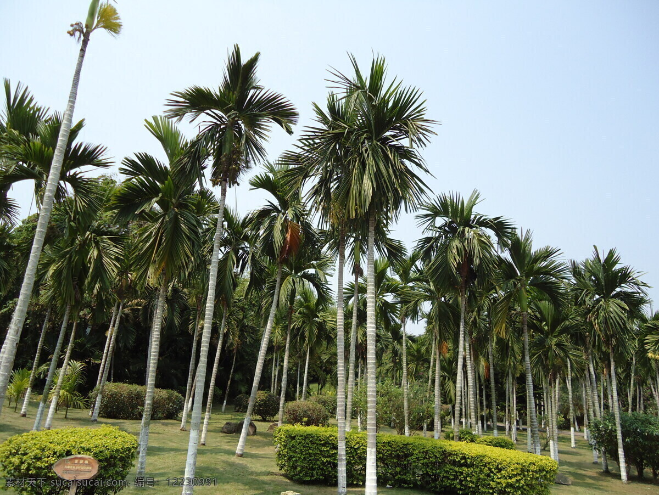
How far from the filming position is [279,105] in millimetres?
10195

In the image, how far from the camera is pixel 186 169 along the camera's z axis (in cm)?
1011

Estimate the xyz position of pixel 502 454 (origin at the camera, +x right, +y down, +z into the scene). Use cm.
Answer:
(465, 557, 1120)

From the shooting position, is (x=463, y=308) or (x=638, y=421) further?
(x=638, y=421)

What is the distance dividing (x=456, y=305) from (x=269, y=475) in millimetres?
10309

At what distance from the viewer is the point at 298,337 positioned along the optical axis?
85.8ft

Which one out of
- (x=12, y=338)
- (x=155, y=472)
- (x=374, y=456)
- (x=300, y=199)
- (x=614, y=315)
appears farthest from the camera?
(x=614, y=315)

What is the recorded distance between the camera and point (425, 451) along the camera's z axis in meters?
12.0

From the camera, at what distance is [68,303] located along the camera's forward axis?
12.5 m

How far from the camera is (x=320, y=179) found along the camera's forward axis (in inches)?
440

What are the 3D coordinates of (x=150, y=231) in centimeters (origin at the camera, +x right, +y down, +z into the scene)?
(-442, -39, 1027)

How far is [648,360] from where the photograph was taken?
27422mm

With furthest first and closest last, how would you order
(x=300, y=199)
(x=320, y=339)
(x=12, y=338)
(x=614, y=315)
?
(x=320, y=339) > (x=614, y=315) > (x=300, y=199) > (x=12, y=338)

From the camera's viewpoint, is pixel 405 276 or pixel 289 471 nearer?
pixel 289 471

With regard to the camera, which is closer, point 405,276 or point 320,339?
point 405,276

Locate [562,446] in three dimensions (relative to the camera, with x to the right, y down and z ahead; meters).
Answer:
(17.78, 15.18, 31.70)

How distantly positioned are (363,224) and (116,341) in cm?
2495

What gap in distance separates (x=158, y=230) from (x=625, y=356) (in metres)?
21.6

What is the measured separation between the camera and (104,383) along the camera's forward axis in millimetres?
20609

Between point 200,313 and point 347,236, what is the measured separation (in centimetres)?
1105

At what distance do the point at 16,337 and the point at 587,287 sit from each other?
66.8ft

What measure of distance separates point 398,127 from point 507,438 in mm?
13251

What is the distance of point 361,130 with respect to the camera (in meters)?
10.5
